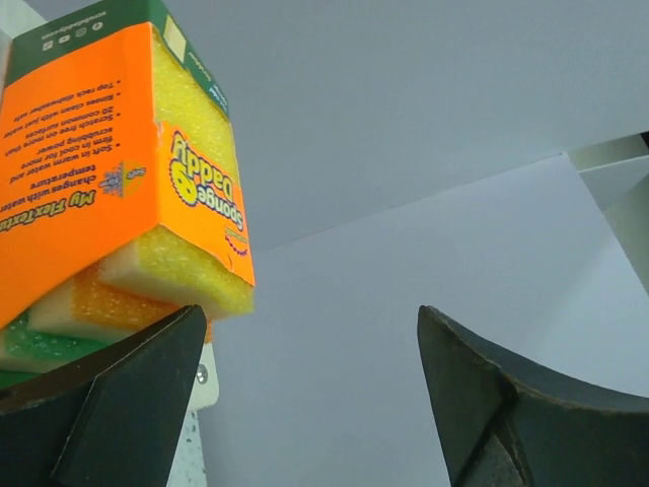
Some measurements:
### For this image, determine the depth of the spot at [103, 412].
3.2 in.

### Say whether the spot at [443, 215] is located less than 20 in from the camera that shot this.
No.

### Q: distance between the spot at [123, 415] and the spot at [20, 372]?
2.4 in.

